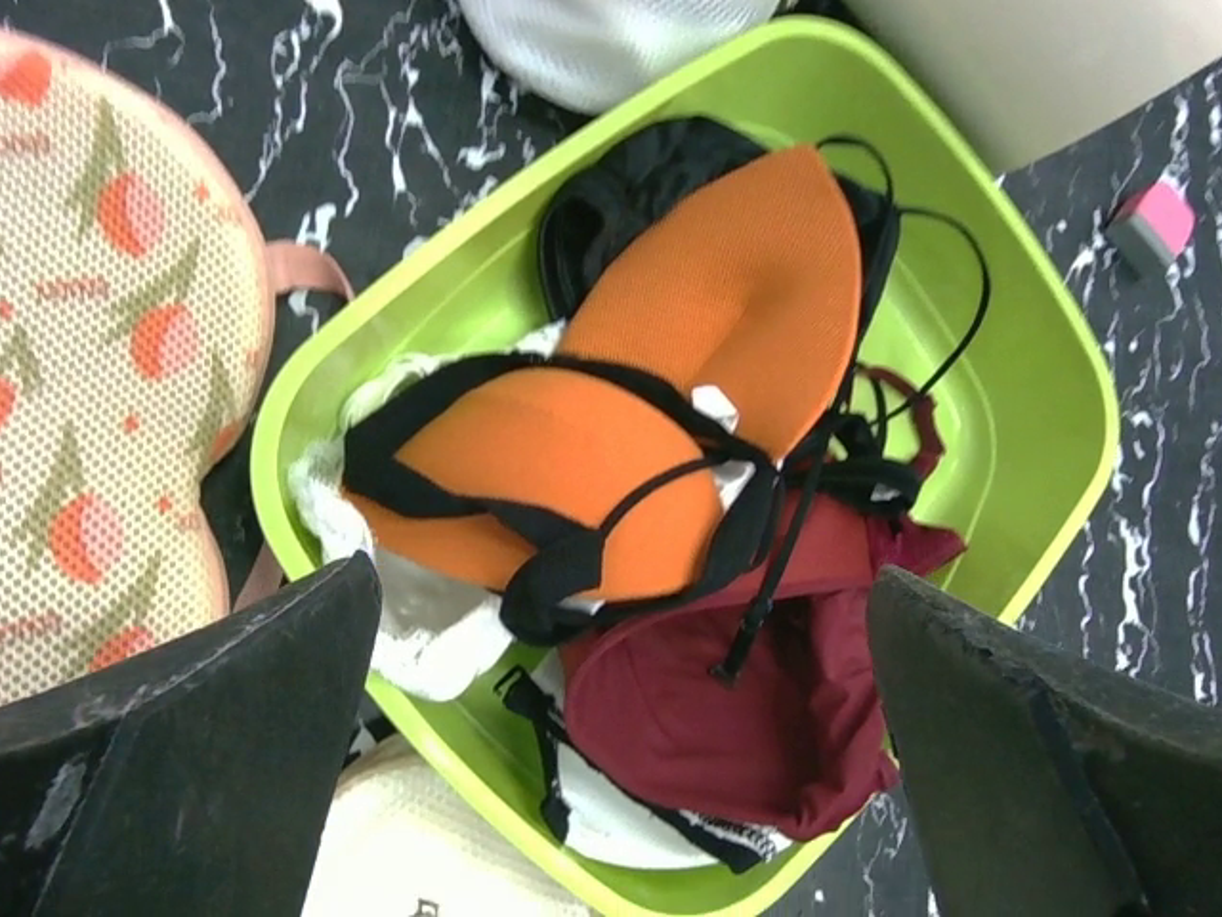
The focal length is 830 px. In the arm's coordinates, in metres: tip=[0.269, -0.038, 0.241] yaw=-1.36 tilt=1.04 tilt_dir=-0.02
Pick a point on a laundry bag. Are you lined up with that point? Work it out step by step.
Laundry bag: at (62, 276)
Spot straight below the gripper: (481, 568)
Offset right in the image ≈ -0.141 m
Offset up in the image ≈ 0.102 m
Image right, in the arm's axes = (cos(yaw), sin(yaw)) = (cos(-1.36), sin(-1.36)) = (0.209, -0.978)
Image up, in the arm's axes = (-sin(yaw), cos(yaw)) = (0.978, 0.209)
Move = offset right × image right + offset up × image up = -0.141 × (0.209, -0.978) + 0.102 × (0.978, 0.209) = (0.070, 0.159) m
Goal = tip + move = (0.269, -0.038) + (0.070, 0.159) = (0.339, 0.121) m
Distance to move = √(0.070² + 0.159²) = 0.174 m
Lined up (within 0.02 m)? 0.174 ≥ 0.02, so no
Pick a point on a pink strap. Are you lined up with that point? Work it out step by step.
Pink strap: at (302, 268)
Spot straight below the gripper: (481, 568)
Offset right in the image ≈ -0.062 m
Offset up in the image ≈ 0.129 m
Image right, in the arm's axes = (cos(yaw), sin(yaw)) = (cos(-1.36), sin(-1.36)) = (0.209, -0.978)
Image up, in the arm's axes = (-sin(yaw), cos(yaw)) = (0.978, 0.209)
Move = offset right × image right + offset up × image up = -0.062 × (0.209, -0.978) + 0.129 × (0.978, 0.209) = (0.113, 0.088) m
Goal = tip + move = (0.269, -0.038) + (0.113, 0.088) = (0.382, 0.050) m
Distance to move = √(0.113² + 0.088²) = 0.143 m
Lined up (within 0.02 m)? 0.143 ≥ 0.02, so no
